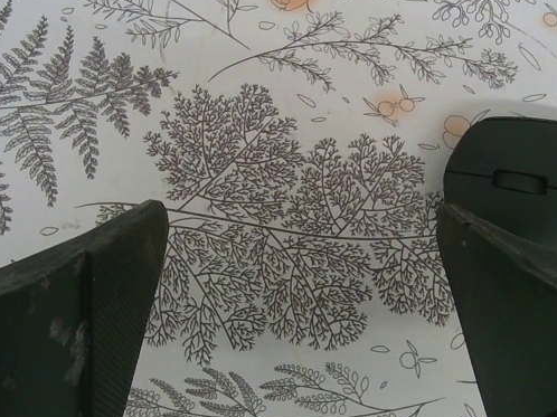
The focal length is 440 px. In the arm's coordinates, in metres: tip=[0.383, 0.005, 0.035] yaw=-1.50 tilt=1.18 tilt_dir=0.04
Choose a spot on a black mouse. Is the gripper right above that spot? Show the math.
Black mouse: at (553, 206)
Where the gripper would land: (297, 222)
Error right in the image ≈ 0.086 m
Error up in the image ≈ 0.001 m
Image right, in the arm's axes = (cos(yaw), sin(yaw)) = (cos(-1.50), sin(-1.50)) = (0.071, -0.997)
Image up, in the arm's axes = (-sin(yaw), cos(yaw)) = (0.997, 0.071)
Move = error right × image right + error up × image up = 0.086 × (0.071, -0.997) + 0.001 × (0.997, 0.071) = (0.007, -0.086) m
New position = tip + move = (0.383, 0.005) + (0.007, -0.086) = (0.390, -0.081) m
Distance to move = √(0.007² + (-0.086)²) = 0.086 m
Lined up (within 0.02 m)? 0.086 ≥ 0.02, so no
